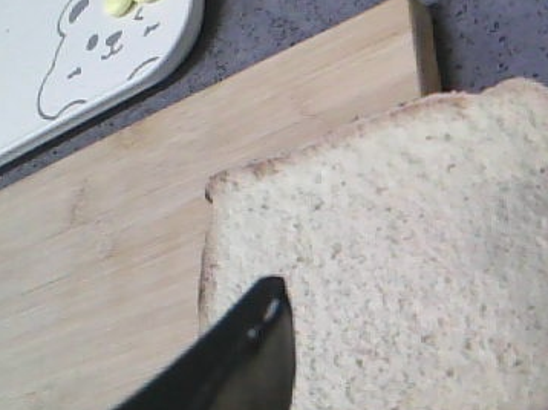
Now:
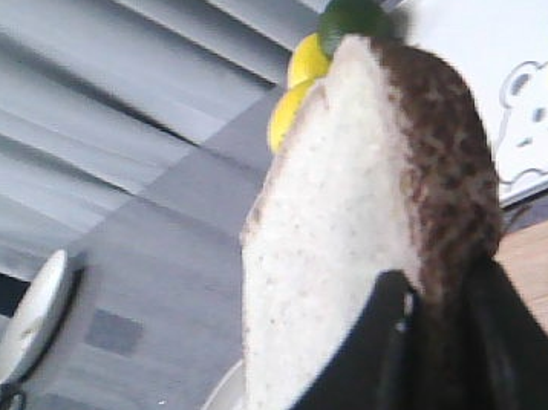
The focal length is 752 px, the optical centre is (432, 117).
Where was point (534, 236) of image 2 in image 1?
[61, 170]
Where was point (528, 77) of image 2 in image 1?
[88, 2]
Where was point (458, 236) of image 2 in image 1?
moved
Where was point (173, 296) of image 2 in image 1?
out of view
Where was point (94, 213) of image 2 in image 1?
out of view
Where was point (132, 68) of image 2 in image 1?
out of view
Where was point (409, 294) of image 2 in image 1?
on the gripper
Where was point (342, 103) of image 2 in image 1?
out of view
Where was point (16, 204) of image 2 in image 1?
out of view
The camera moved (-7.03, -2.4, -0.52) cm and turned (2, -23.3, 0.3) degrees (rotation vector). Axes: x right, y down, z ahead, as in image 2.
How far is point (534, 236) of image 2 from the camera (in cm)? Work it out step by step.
In image 1: (61, 170)
Lens distortion: small
Without the rotation = (61, 170) rotated by (-2, 23.3, -0.3) degrees = (393, 191)
Parallax in x = 393 - 534 = -141 px
Pixels from centre = 393 - 432 = -39 px
Depth = (focal length * move right - pixels from centre * move ahead) / parallax = (752 * (-7.03) - (-39) * (-0.52)) / (-141) = (-5286.56 - 20.28) / (-141) = -5306.84 / (-141) = 37.6 cm
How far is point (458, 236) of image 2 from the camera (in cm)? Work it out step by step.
In image 1: it moved, so can't triangulate
Estimated depth ~ 10.8 cm
